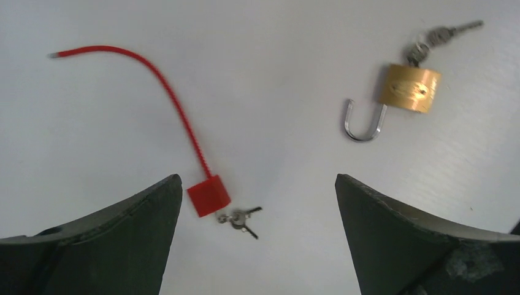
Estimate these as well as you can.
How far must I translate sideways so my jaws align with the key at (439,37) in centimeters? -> Something like 13.8 centimeters right.
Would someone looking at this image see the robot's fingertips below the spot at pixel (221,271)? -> No.
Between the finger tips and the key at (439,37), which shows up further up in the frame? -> The key at (439,37) is further up in the frame.
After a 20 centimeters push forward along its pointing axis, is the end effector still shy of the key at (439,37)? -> No.
